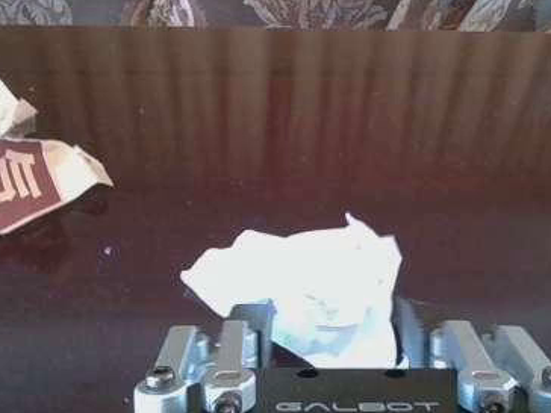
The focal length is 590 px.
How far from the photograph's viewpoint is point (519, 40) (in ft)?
1.422

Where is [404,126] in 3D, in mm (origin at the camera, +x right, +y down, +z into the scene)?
(74, -46, 334)

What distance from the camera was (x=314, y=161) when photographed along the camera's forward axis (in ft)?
1.001

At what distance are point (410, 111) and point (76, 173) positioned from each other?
0.625ft

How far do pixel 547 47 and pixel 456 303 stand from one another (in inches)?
10.93

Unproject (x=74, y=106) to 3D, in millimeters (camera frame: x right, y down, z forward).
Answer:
(-113, -57, 339)

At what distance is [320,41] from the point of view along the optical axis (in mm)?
413

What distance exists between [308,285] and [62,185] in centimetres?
12.8

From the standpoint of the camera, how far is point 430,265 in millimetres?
254

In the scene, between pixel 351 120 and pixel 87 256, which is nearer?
pixel 87 256

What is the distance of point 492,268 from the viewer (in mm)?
254

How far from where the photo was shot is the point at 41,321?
22.6 cm

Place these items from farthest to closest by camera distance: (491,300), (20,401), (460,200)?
(460,200) > (491,300) > (20,401)

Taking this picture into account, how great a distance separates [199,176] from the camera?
293mm

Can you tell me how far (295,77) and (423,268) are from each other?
0.549ft

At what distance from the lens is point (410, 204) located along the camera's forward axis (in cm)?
28.3

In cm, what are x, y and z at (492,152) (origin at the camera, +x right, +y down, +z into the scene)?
(12.0, -3.0, 32.0)

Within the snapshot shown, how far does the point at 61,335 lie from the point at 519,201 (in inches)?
8.48

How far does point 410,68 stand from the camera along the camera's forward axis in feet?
1.274

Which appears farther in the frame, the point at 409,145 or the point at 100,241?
the point at 409,145

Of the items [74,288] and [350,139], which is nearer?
[74,288]

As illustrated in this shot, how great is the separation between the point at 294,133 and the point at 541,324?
0.158m

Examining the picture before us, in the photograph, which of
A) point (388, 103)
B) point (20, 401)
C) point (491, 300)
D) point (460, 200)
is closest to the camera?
point (20, 401)
